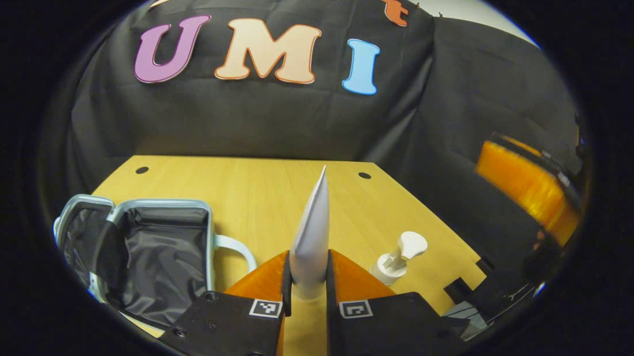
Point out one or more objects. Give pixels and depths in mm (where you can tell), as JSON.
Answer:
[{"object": "white squeeze tube", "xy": [311, 235], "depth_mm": 97}, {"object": "open grey-lined suitcase", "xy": [158, 258]}]

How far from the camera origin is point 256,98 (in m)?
0.561

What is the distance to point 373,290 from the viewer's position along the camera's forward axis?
0.081 meters

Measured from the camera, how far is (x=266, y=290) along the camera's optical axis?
80mm

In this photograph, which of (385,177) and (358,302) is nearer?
(358,302)

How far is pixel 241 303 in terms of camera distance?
61mm

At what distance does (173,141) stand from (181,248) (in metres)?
0.510

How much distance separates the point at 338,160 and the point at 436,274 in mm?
638

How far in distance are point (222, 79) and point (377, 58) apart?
62.0 cm

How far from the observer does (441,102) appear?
0.668 meters

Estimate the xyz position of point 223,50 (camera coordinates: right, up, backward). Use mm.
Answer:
(-300, 468, -400)

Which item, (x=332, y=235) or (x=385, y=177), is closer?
(x=332, y=235)

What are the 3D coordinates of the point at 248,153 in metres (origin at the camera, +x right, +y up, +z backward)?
(-0.268, 0.107, -0.679)

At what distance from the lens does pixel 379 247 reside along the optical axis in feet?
1.245

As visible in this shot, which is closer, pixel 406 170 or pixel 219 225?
pixel 219 225

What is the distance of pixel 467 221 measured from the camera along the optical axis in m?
0.611

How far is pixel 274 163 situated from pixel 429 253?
60.9 cm

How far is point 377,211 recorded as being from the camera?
20.06 inches
